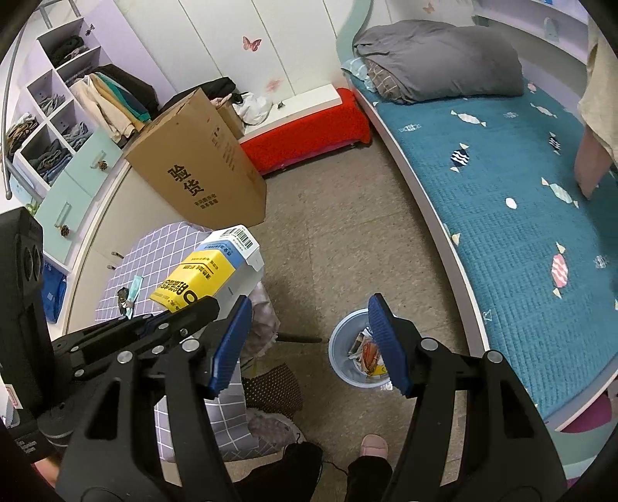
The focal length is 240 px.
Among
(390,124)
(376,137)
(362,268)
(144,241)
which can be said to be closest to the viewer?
(144,241)

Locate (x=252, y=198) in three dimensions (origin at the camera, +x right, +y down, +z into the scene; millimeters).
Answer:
(-336, -228, 1334)

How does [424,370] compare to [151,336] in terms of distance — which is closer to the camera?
[424,370]

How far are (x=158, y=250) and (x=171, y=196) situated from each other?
84.4cm

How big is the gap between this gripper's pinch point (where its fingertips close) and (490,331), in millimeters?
516

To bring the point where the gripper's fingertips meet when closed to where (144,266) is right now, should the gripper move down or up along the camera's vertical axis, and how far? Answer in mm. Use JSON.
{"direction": "down", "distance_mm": 34}

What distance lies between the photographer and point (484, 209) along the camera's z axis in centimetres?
54.5

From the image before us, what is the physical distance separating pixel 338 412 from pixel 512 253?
816 millimetres

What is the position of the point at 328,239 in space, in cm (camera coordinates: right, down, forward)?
(8.8, 1.1, 120.6)

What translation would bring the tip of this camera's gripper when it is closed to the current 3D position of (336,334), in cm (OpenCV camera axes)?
(7.8, 26.1, 56.3)

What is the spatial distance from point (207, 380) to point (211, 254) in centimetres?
12.0

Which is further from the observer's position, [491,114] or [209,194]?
[209,194]

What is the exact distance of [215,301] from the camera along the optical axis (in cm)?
15.5

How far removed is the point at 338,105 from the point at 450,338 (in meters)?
1.325

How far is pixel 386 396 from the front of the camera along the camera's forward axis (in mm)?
725

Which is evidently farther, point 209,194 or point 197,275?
point 209,194

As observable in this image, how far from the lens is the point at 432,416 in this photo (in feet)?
0.147

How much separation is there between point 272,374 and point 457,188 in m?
0.774

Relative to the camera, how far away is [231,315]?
0.319 ft

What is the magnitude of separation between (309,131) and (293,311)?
1024 mm

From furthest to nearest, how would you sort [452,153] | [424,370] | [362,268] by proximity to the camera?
1. [362,268]
2. [452,153]
3. [424,370]

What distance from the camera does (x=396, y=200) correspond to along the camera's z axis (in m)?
1.189

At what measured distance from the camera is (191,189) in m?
1.163

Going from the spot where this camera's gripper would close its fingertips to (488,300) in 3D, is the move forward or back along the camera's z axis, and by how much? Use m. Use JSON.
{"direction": "forward", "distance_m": 0.299}

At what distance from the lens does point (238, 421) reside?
27.2 centimetres

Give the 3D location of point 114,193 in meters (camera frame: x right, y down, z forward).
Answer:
(-0.950, -0.214, 0.851)

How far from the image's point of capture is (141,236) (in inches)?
38.82
